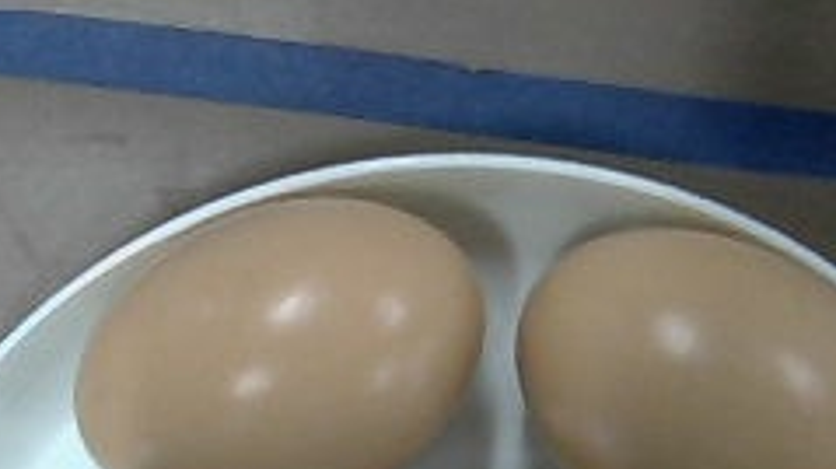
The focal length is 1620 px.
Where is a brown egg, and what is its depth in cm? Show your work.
Pixel: (285, 362)
Edge pixels: (75, 397), (484, 315)
Apparent span = sqrt((484 - 75)^2 + (397 - 315)^2) = 417 px
Physical span ≈ 5.6 cm
Distance = focal length * physical span / apparent span = 1620 * 5.6 / 417 = 21.8 cm
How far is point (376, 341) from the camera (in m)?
0.209
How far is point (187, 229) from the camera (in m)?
0.222
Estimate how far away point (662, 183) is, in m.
0.237
